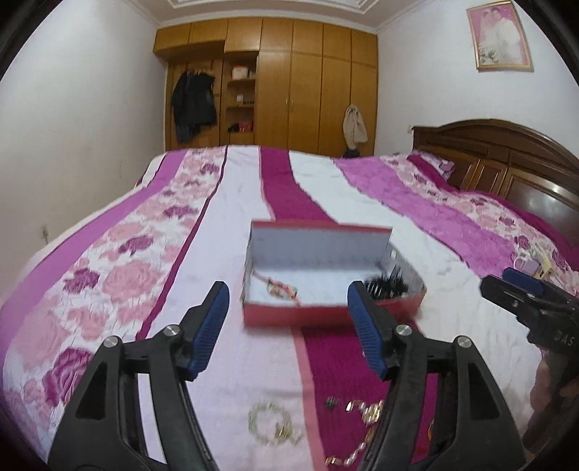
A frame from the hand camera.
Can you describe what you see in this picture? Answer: Black gripper fingers reach over a bed with a patterned cover, where a box with things inside it sits behind several small scattered items, with a wooden wardrobe in the background.
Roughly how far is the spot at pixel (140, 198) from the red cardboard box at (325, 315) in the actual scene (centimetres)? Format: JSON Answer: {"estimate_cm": 79.9}
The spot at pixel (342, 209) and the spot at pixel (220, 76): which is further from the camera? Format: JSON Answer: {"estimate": "spot at pixel (220, 76)"}
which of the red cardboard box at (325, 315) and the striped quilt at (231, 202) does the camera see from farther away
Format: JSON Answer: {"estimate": "striped quilt"}
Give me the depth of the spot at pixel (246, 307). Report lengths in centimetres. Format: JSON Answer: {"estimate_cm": 25.1}
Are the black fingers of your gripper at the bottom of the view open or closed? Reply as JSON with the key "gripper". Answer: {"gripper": "open"}
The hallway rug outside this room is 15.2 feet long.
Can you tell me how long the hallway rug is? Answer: The hallway rug is 15.2 feet long.
